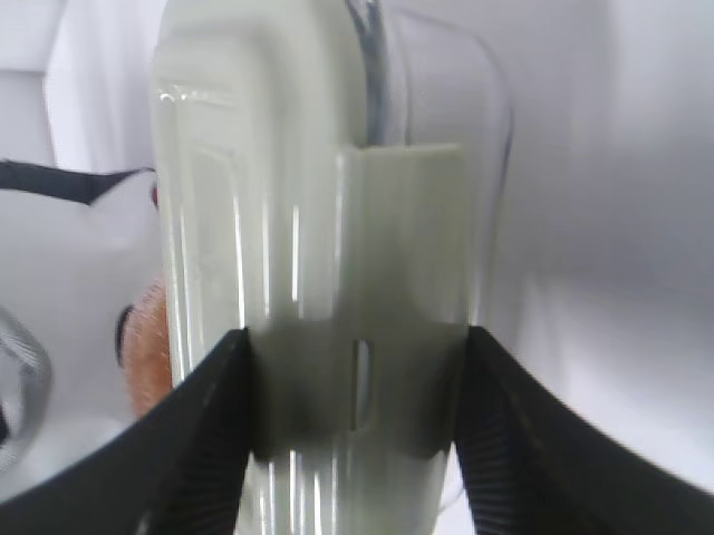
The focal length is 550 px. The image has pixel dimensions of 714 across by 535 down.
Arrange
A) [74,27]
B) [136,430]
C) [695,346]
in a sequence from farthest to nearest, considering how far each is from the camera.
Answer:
[74,27]
[695,346]
[136,430]

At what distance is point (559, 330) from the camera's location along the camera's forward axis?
0.479 feet

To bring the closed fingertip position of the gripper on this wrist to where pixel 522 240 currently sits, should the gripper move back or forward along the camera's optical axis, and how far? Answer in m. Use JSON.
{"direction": "forward", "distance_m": 0.031}

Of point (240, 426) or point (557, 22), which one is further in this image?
point (557, 22)

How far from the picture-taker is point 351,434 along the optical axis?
9.7cm

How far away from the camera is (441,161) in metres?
0.09

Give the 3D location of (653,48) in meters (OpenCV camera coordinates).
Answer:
(0.062, -0.042, 0.116)

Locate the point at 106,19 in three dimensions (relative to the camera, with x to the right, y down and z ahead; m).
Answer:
(-0.239, -0.216, 0.522)

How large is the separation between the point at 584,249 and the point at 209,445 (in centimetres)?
10.0

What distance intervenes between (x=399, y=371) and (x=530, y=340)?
0.240ft

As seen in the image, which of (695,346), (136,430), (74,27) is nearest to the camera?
(136,430)

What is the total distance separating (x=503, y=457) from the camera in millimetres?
82

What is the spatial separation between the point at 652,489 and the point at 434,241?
0.144ft

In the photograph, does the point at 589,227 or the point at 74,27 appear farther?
the point at 74,27

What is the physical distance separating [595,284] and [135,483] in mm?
111

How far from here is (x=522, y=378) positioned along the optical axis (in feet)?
0.30

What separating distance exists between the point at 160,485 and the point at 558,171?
115mm

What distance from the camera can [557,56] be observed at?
0.14 m

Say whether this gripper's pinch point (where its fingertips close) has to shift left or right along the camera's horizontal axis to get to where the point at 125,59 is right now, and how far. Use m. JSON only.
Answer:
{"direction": "left", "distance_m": 0.206}

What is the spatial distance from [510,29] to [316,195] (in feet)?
0.29

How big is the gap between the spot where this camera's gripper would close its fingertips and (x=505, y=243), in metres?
0.06

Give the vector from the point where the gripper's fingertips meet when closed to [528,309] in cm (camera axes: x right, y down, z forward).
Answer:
(4.8, -0.8, 3.2)

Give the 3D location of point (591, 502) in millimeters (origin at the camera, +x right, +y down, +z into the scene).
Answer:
(25, 28, 60)

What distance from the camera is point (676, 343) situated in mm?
120

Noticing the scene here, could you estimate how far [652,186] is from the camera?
120mm

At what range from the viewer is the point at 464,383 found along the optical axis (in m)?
0.10

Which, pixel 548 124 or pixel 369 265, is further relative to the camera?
pixel 548 124
